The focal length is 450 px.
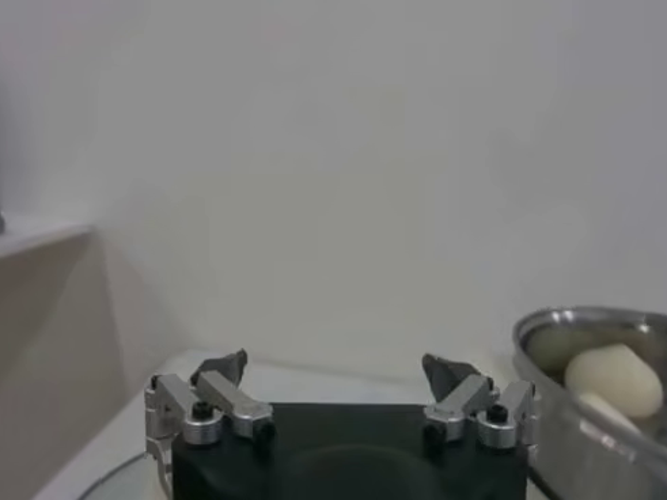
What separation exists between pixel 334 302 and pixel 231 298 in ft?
0.559

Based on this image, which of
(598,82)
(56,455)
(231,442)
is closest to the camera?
(231,442)

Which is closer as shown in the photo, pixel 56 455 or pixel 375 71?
pixel 375 71

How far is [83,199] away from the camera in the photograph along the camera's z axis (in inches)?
28.73

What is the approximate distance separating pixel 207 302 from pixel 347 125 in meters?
0.361

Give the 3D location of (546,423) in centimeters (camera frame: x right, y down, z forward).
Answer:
(14.2, 11.5, 30.0)

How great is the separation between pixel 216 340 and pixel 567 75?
2.141 feet

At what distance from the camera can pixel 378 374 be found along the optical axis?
0.713 metres

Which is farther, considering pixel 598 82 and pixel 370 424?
pixel 598 82

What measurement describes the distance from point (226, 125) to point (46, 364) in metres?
0.560

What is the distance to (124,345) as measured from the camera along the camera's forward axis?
77.4 centimetres

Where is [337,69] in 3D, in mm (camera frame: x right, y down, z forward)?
(5, -257, 639)

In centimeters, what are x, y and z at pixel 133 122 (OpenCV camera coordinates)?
(-31.6, -20.0, 69.4)

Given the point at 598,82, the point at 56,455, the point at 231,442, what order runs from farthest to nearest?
the point at 56,455, the point at 598,82, the point at 231,442

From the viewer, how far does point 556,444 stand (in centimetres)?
29.1

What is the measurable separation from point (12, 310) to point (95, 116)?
39.5 centimetres

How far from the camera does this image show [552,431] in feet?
0.969

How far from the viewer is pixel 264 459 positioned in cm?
13.3

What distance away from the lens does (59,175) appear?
2.388 feet

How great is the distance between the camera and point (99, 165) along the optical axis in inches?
28.12

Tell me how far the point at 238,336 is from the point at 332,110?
0.388 meters

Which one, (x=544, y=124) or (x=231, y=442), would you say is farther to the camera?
(x=544, y=124)

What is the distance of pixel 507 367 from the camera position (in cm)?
36.3
